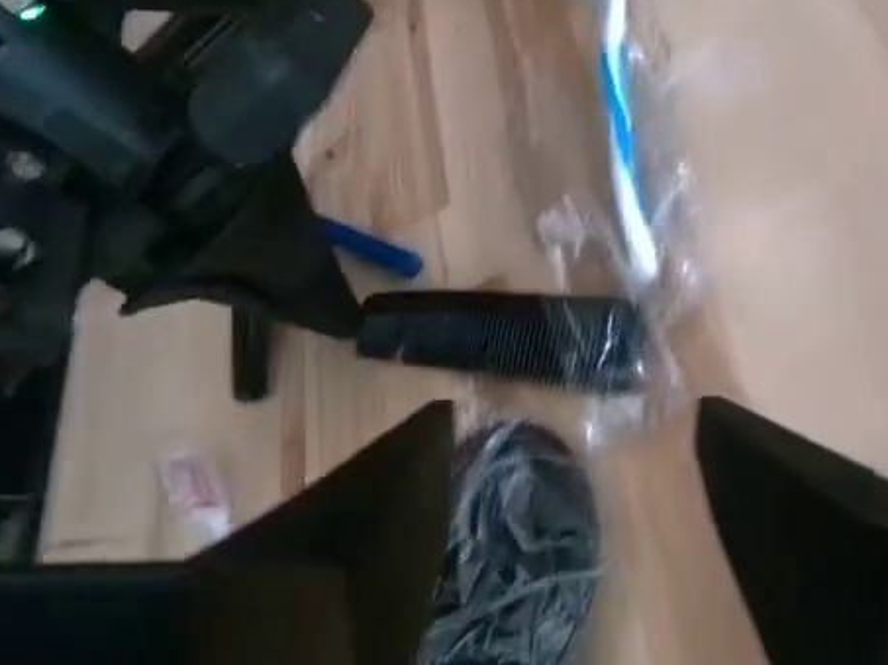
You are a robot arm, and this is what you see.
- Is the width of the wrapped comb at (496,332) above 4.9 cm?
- No.
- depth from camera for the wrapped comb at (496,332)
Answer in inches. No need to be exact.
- Depth: 8 in.
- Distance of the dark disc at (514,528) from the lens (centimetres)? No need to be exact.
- 17 cm.
